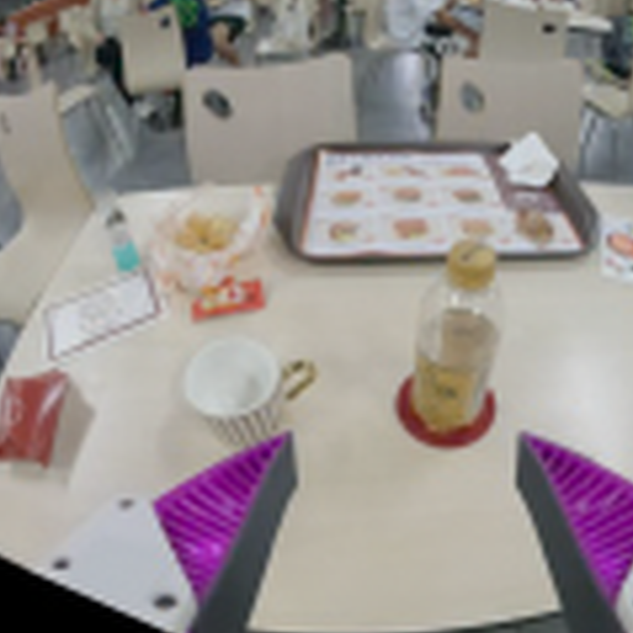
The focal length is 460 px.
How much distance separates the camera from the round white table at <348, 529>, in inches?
13.2 in from the camera.
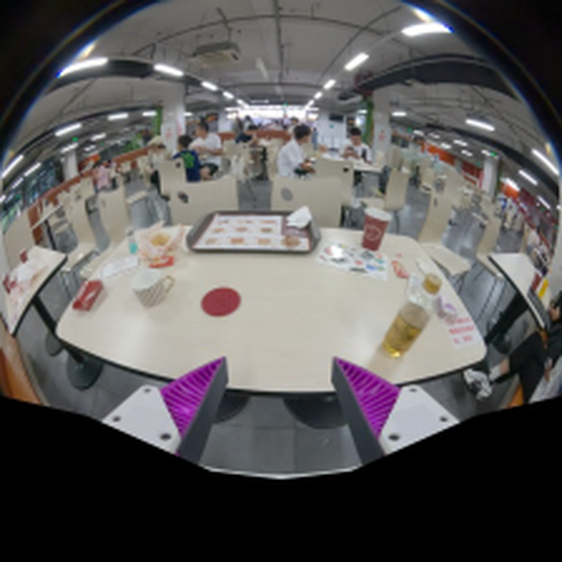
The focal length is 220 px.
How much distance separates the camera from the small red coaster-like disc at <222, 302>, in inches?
18.6 in from the camera.
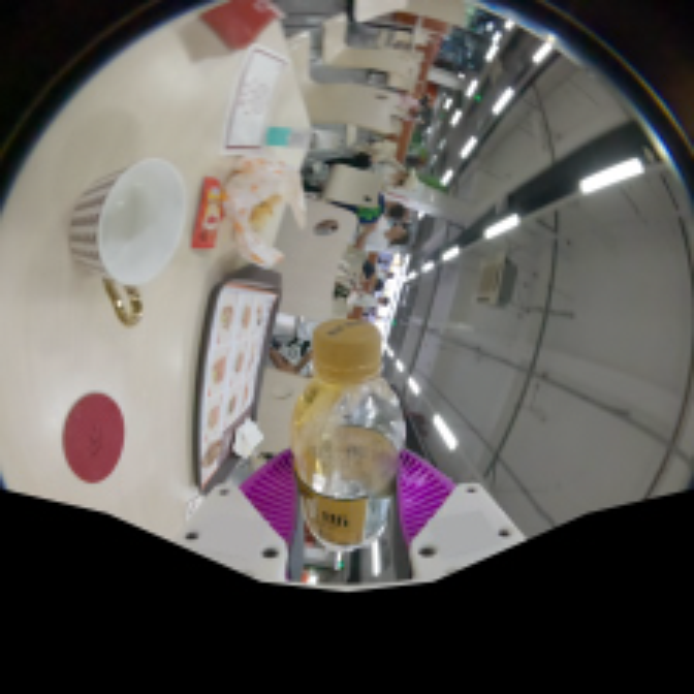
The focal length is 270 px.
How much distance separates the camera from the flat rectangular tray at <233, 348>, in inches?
17.2 in from the camera.
